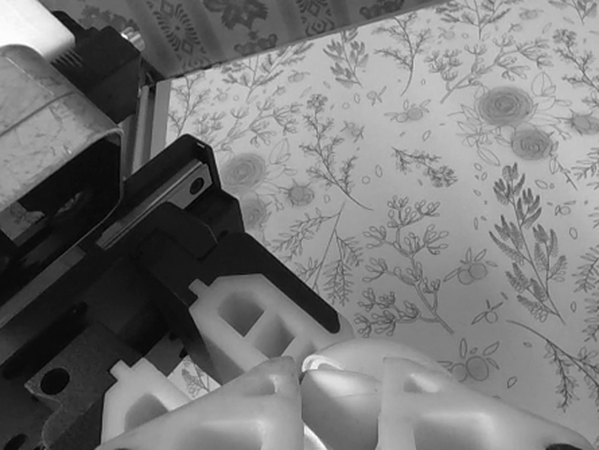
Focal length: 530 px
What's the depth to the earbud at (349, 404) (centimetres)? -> Close to 9.6 cm.
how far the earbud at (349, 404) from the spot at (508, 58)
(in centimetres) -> Somewhere around 37.5 cm.
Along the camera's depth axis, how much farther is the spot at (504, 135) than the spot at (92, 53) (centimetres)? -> The spot at (504, 135) is farther by 25.5 cm.
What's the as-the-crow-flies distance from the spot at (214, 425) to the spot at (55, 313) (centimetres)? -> 7.4 cm
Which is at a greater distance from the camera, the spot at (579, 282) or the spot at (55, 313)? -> The spot at (579, 282).
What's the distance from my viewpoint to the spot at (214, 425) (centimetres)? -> 7.4 cm.
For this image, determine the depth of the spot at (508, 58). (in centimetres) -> It's about 39.6 cm away.
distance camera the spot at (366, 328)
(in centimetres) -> That's 31.0 cm.
